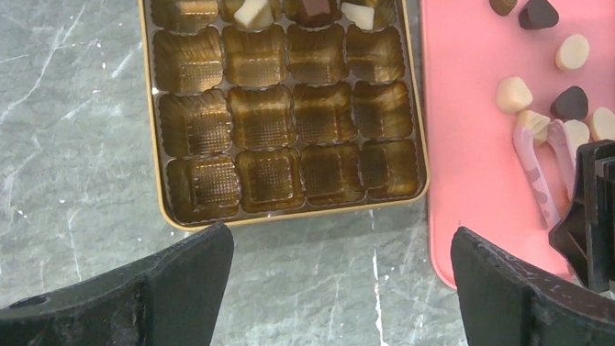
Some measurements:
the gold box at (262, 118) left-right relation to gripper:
left
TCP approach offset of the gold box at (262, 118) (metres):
0.152
